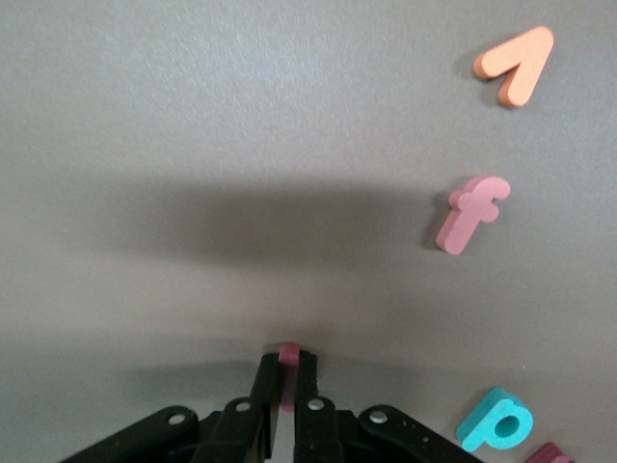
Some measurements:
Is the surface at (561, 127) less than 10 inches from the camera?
yes

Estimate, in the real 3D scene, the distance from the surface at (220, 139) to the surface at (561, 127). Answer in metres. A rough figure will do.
0.13

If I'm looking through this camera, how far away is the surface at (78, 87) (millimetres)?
125

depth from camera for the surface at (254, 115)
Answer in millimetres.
131

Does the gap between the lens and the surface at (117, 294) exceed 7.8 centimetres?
yes

